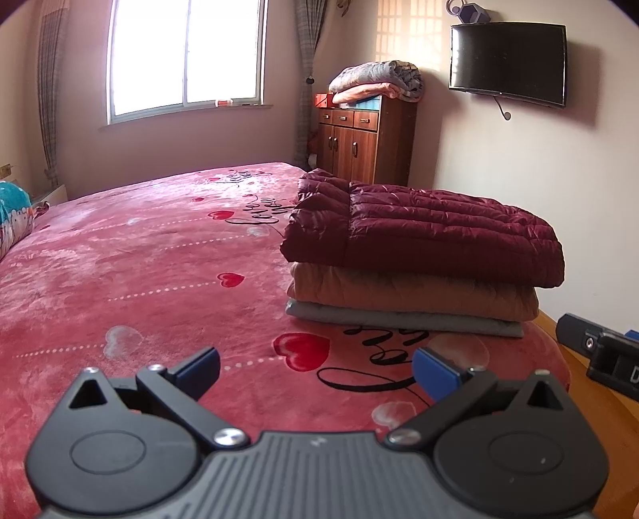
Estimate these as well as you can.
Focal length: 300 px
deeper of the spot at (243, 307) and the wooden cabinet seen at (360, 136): the wooden cabinet seen at (360, 136)
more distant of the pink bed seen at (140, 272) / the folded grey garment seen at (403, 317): the pink bed
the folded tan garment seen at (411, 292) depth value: 42.7 centimetres
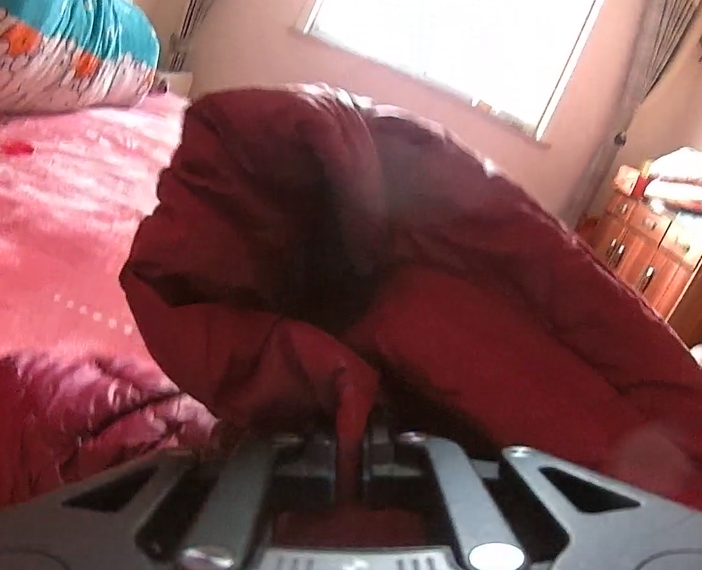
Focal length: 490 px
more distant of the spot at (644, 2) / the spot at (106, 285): the spot at (644, 2)
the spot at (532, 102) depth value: 249.0 centimetres
